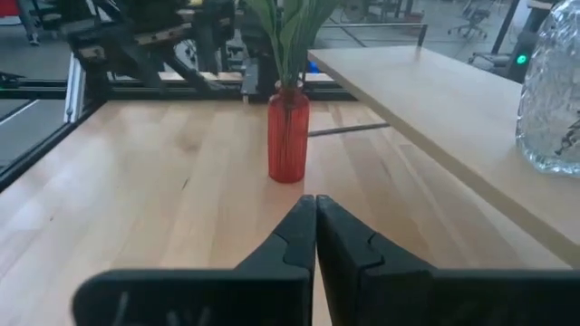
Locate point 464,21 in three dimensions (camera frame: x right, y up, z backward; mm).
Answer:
(2512, 2019, -4178)

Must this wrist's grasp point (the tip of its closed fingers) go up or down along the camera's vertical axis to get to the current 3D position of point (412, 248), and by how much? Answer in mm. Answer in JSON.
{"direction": "down", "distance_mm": 76}

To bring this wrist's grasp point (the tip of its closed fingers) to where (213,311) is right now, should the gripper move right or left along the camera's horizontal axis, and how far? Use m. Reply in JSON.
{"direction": "left", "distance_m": 0.020}

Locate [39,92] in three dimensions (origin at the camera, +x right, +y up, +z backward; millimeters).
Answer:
(-513, 143, -599)

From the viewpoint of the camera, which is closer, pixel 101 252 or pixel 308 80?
pixel 101 252

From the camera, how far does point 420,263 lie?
6.1 cm

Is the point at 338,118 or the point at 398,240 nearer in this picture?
the point at 398,240

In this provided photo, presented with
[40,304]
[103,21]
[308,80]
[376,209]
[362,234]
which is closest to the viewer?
[362,234]

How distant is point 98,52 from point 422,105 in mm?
333

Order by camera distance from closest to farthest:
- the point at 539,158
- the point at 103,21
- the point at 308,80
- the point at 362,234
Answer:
1. the point at 362,234
2. the point at 539,158
3. the point at 103,21
4. the point at 308,80

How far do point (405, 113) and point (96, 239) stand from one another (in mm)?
340

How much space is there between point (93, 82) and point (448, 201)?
0.663m

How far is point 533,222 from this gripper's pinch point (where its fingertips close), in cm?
13.2

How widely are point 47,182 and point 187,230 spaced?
223 mm

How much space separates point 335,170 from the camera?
17.09 inches

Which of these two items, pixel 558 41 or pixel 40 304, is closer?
pixel 558 41

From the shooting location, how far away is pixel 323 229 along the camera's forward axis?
0.087 meters

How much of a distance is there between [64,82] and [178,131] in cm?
32.9

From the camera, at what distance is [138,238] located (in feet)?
1.043

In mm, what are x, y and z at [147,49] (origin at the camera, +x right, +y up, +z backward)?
(-152, 121, -314)

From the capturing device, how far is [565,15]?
0.169m

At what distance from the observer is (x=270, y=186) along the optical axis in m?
0.401

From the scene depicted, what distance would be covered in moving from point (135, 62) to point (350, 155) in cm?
32.0

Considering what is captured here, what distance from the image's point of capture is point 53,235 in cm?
31.6

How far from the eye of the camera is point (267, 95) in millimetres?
625

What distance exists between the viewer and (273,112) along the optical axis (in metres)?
0.366

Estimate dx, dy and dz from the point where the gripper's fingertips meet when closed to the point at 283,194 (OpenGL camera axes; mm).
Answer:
(-18, -24, -278)
